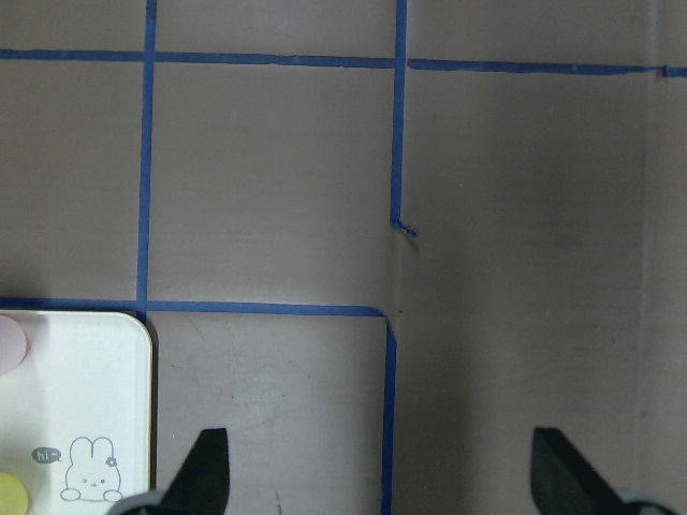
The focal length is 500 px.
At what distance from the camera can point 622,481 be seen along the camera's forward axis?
478 millimetres

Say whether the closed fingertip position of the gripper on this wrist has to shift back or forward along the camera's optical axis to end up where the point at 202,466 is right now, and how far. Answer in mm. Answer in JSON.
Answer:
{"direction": "back", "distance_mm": 38}

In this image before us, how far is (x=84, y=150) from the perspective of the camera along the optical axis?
1.562 ft

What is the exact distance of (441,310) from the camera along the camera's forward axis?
47.7 cm

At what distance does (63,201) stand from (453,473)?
0.46 m

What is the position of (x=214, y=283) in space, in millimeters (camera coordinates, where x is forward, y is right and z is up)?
(476, -126, -23)

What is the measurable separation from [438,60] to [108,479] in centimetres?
51.0

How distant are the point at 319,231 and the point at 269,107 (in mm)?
127

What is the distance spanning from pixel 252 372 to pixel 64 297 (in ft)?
0.64

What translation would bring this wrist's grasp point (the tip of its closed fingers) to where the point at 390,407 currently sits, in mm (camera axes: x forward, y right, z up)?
(317, 30, -84)

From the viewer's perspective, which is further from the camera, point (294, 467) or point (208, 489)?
point (294, 467)

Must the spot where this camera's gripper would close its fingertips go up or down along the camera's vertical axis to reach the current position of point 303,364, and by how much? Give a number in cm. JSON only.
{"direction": "down", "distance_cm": 4.3}

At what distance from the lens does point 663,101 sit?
0.48 metres

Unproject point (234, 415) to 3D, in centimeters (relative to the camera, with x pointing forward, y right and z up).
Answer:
(47.6, -10.7, -15.0)

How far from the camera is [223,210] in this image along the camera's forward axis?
0.48 meters

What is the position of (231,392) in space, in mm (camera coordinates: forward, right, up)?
(476, -110, -127)

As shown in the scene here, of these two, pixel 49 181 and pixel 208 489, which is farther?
pixel 49 181

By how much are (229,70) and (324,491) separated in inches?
16.31

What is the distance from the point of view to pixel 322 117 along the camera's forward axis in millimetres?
477

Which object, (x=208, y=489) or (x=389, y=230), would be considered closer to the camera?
(x=208, y=489)

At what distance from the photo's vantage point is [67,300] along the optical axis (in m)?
0.48

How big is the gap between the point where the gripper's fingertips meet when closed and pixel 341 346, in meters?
0.32

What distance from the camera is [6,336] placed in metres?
0.44

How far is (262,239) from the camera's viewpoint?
47.7cm

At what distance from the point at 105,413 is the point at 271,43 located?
38.8cm
